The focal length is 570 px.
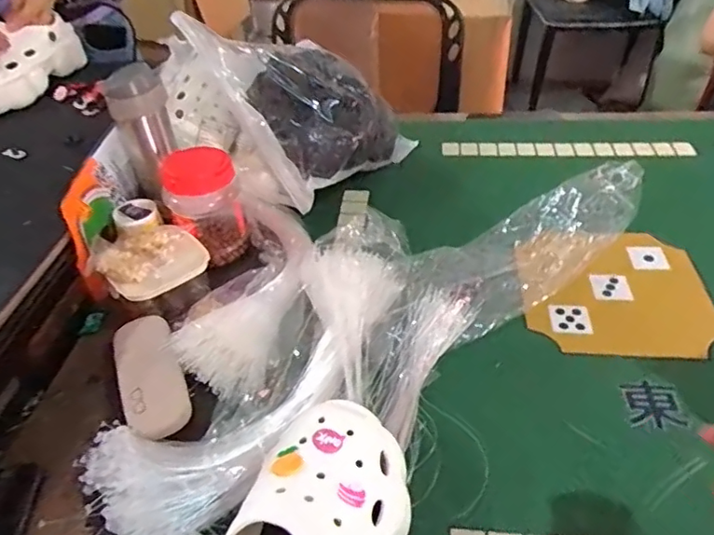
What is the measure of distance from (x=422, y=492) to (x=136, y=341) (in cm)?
33.1

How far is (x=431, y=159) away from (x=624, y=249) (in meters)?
0.353

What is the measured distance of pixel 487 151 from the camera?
3.179ft

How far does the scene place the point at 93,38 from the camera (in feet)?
3.544

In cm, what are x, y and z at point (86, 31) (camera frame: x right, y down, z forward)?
(-50.0, -43.6, 106.1)

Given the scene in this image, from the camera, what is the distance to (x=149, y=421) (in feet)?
1.784

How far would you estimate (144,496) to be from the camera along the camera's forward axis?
48.4cm

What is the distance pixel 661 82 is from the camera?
2314 millimetres

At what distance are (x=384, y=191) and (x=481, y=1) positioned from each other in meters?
1.269

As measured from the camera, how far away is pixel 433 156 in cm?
97.1

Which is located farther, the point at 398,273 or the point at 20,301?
the point at 398,273

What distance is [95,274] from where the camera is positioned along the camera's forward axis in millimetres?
670

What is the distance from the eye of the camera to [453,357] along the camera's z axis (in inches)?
24.43

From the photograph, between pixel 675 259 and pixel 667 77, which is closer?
pixel 675 259

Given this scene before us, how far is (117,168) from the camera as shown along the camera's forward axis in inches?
30.29

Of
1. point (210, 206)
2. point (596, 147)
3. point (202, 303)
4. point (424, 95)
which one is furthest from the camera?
point (424, 95)

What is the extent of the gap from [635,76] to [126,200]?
2.399m

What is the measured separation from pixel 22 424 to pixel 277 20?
1.110 m

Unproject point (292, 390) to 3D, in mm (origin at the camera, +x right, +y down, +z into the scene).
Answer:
(-65, 124, 578)

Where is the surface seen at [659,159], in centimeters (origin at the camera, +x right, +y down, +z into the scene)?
(49.7, -17.7, 94.4)

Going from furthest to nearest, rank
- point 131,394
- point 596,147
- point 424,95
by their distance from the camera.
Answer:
point 424,95
point 596,147
point 131,394

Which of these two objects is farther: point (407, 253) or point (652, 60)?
point (652, 60)

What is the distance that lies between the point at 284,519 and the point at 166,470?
16.3 cm
